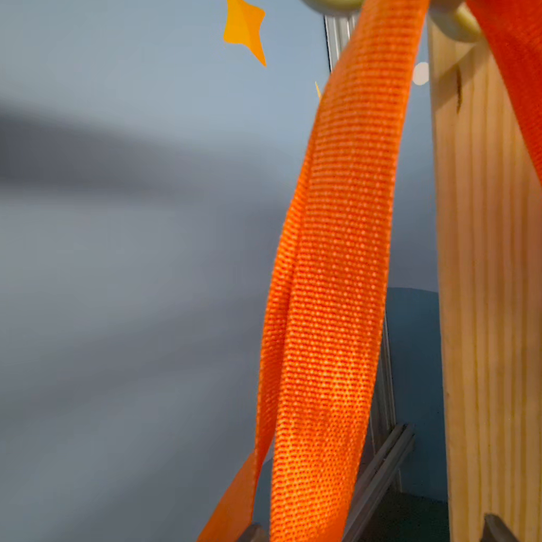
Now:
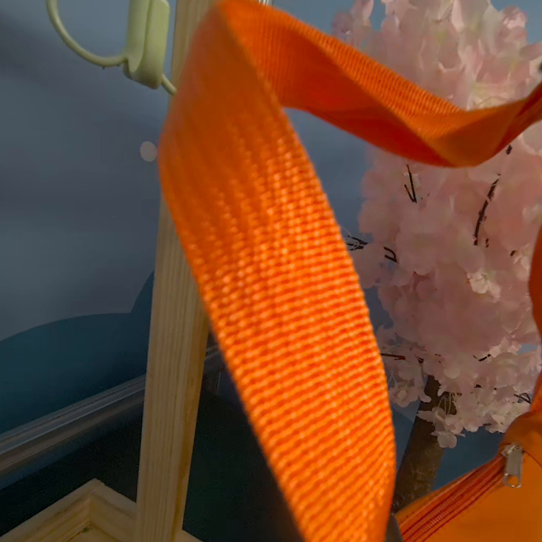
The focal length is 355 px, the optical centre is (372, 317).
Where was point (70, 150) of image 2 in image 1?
[236, 279]
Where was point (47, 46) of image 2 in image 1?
[195, 169]
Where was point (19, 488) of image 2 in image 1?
out of view
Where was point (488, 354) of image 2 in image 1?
out of view
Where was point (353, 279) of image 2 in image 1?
moved
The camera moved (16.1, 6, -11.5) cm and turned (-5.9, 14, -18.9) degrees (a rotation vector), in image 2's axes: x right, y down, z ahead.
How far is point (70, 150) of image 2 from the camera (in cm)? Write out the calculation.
Same point in image 1: (236, 279)
Lens distortion: small, but non-square pixels can throw off triangulation
Estimated depth ≈ 39.3 cm
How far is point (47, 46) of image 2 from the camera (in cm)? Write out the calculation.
Same point in image 1: (195, 169)
Lens distortion: small, but non-square pixels can throw off triangulation
Estimated depth ≈ 34.6 cm
